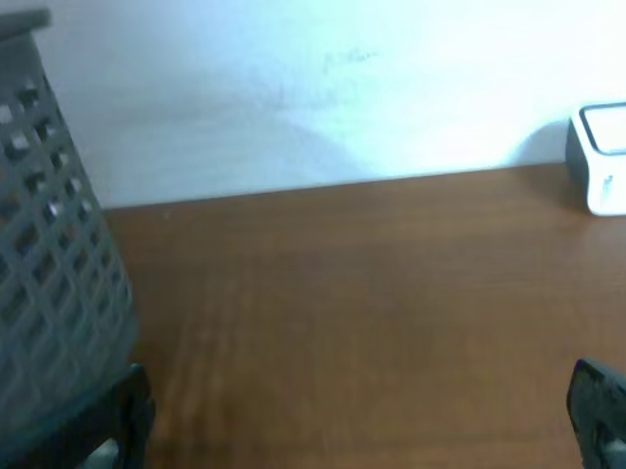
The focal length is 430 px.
The distance from the fingertips to the grey perforated bin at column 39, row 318 is 271 millimeters.
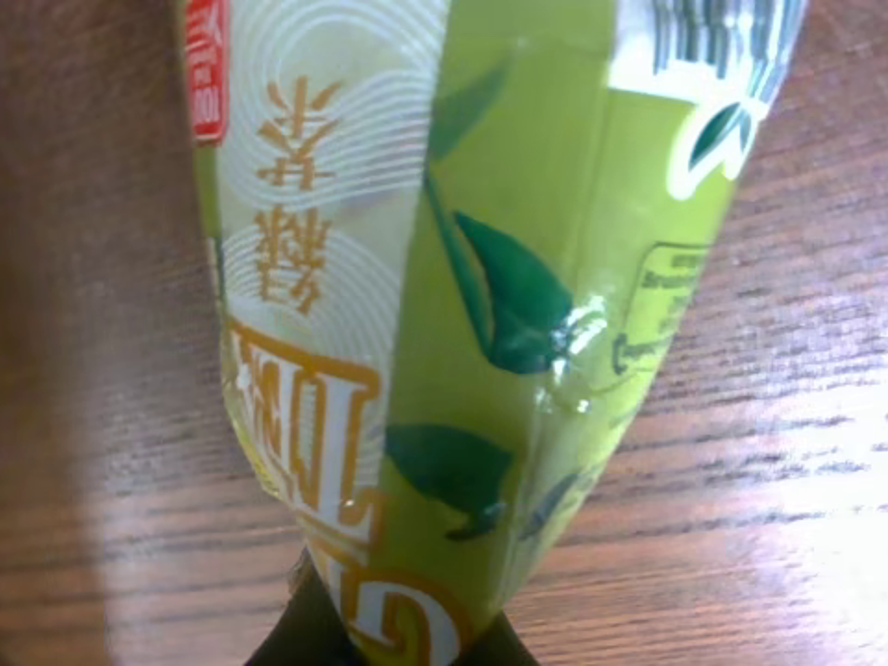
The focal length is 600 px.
The distance from the fingertips to the green packet at column 470, row 156 is 65 millimeters.
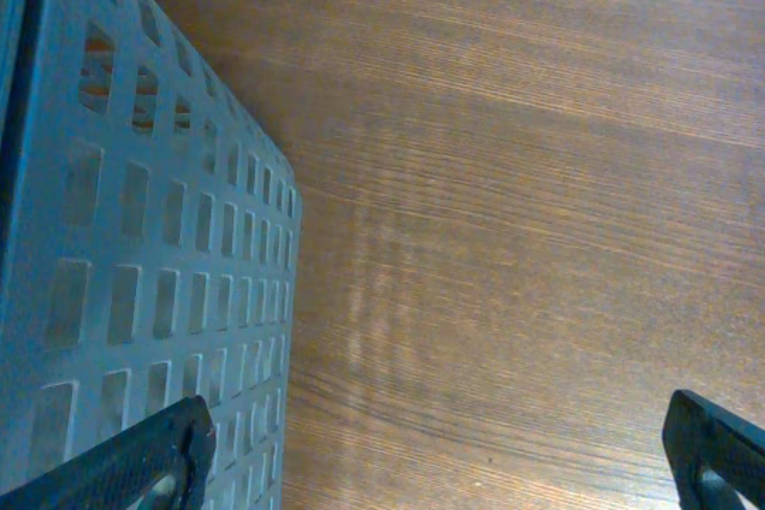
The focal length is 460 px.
The distance from the fingertips to the grey perforated bin at column 143, row 276 is 131 millimeters.
